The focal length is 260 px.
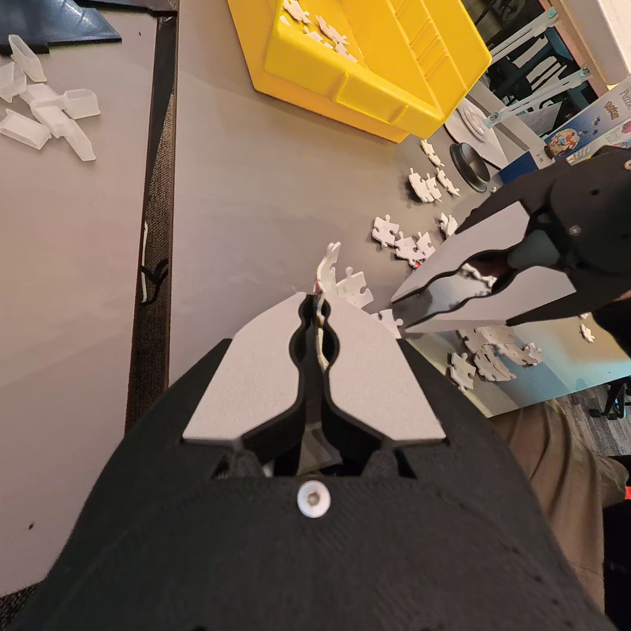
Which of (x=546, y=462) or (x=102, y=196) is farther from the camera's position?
(x=546, y=462)

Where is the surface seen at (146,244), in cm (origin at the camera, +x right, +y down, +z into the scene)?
(-9.7, -4.1, 15.1)

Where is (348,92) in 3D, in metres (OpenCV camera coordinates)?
(0.027, -0.187, 0.222)

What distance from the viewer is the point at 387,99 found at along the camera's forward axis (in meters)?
0.237

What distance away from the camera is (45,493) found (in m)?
0.100

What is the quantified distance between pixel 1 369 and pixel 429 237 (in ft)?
1.042

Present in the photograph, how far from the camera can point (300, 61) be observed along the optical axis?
7.46 inches

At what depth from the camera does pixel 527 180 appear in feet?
0.558

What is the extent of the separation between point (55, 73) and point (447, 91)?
326 millimetres

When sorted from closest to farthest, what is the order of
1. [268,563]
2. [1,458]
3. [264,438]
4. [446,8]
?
[268,563] → [264,438] → [1,458] → [446,8]

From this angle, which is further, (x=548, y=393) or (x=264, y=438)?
(x=548, y=393)

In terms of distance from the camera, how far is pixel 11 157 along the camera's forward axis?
129 mm

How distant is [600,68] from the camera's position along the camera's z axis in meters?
0.387

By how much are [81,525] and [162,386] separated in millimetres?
85

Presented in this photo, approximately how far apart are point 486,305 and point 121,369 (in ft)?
0.709

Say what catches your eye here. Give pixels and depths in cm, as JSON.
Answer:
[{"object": "yellow bin", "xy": [358, 68], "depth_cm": 21.2}]

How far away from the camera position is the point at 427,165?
0.347 meters

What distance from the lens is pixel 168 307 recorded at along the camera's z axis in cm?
13.4
